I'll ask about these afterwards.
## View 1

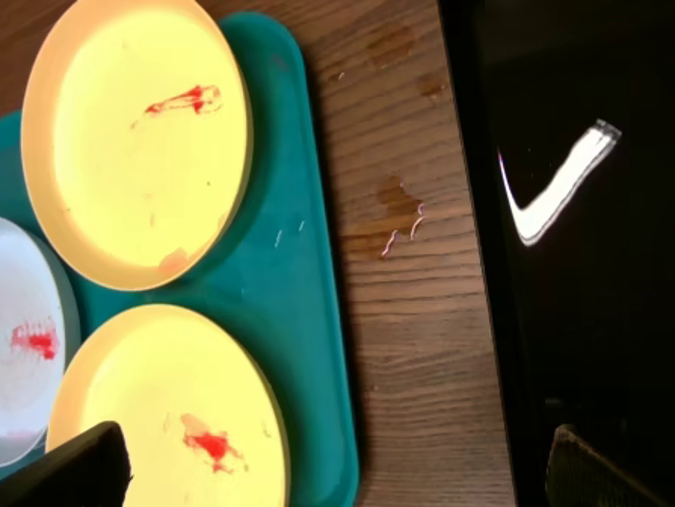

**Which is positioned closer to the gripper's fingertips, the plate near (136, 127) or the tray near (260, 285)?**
the tray

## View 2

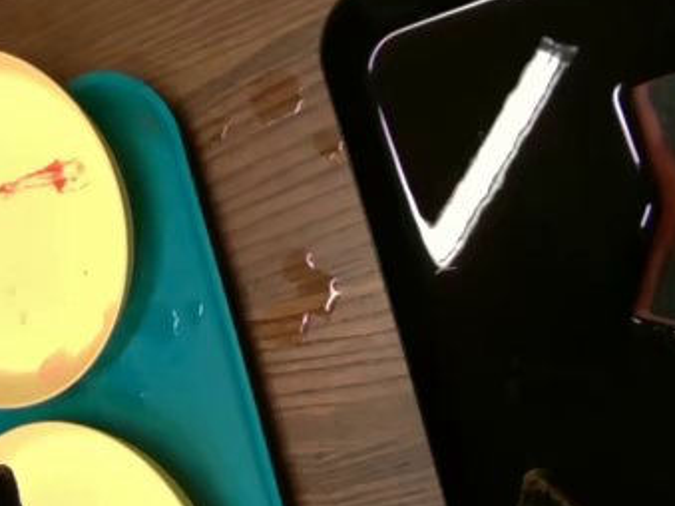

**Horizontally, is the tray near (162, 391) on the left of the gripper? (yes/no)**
yes

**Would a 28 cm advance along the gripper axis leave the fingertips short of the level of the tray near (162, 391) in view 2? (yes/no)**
no

